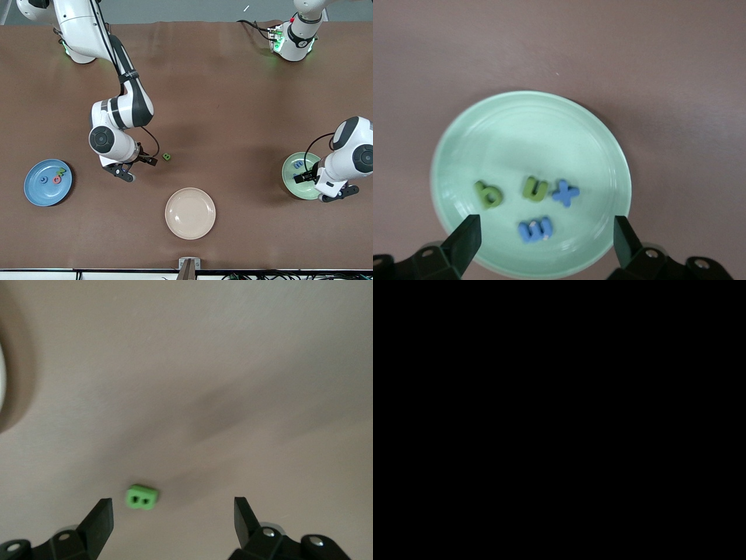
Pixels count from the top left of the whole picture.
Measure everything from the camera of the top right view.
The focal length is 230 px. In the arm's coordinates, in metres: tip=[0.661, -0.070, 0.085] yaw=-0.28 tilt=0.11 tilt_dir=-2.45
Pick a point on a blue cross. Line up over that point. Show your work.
Blue cross: at (565, 193)
Going straight down, the gripper lands at: (556, 186)
Error right in the picture ≈ 0.009 m
Error up in the picture ≈ -0.007 m
Picture right, in the arm's axes = (cos(yaw), sin(yaw)) = (cos(-0.28), sin(-0.28)) = (0.961, -0.276)
Picture up, in the arm's axes = (-sin(yaw), cos(yaw)) = (0.276, 0.961)
Move = error right × picture right + error up × picture up = 0.009 × (0.961, -0.276) + (-0.007) × (0.276, 0.961) = (0.007, -0.009) m
Target = tip + move = (0.661, -0.070) + (0.007, -0.009) = (0.668, -0.079) m
Distance to move = √(0.007² + (-0.009)²) = 0.011 m
Lined up to begin with (within 0.02 m)? 0.011 < 0.02, so yes
